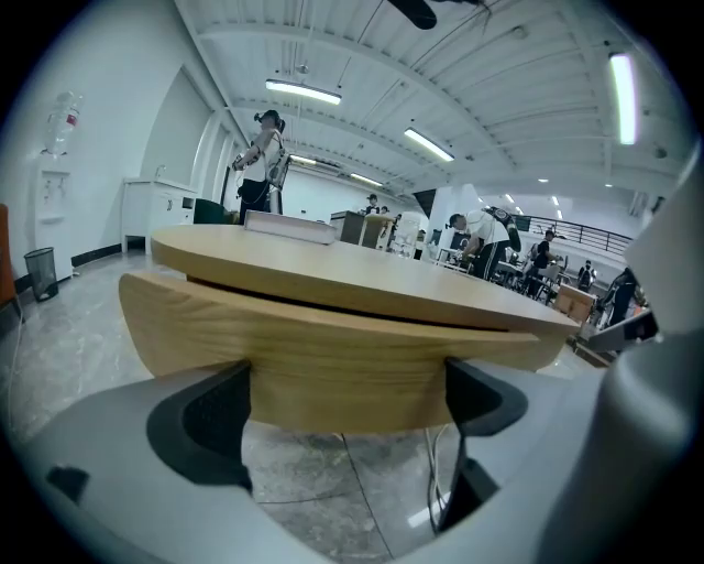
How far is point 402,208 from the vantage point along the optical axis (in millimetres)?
5701

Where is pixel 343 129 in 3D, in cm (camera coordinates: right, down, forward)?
(-14.7, -318.0, 275.0)

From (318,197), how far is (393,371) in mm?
5880

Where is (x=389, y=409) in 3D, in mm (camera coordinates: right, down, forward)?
(31, 102, 111)

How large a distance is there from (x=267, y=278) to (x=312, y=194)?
5886mm

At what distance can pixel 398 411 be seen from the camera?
4.43 inches

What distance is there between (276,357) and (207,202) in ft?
10.42

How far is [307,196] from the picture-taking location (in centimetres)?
505.9

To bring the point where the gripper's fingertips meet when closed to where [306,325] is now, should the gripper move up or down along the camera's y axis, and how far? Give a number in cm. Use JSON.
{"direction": "up", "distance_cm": 2.8}

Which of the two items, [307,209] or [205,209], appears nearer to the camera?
[205,209]

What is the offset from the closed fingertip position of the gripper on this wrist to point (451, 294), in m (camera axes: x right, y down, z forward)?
(0.079, -0.042, 0.021)

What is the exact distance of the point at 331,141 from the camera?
11.814 ft

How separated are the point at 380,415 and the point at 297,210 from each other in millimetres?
5827

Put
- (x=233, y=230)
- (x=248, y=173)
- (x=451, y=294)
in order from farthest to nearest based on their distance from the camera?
1. (x=248, y=173)
2. (x=233, y=230)
3. (x=451, y=294)

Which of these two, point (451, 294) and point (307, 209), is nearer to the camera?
point (451, 294)

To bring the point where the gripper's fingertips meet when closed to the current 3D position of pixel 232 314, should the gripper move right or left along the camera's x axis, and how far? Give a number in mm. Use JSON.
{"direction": "left", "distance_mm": 79}

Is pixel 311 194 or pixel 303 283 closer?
pixel 303 283

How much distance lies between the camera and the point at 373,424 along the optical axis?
4.46 inches

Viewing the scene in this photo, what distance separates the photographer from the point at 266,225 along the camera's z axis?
279 millimetres

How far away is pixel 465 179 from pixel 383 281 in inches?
202.82

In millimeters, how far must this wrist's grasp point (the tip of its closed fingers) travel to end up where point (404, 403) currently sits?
56

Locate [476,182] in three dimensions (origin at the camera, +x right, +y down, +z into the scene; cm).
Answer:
(320.5, -252.3, 324.6)

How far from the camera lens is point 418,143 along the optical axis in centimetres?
288.1

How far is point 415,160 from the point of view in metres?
3.40

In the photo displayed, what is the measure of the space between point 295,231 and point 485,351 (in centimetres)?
31.3

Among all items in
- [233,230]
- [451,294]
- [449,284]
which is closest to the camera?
[451,294]

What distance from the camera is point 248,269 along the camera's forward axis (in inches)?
3.23
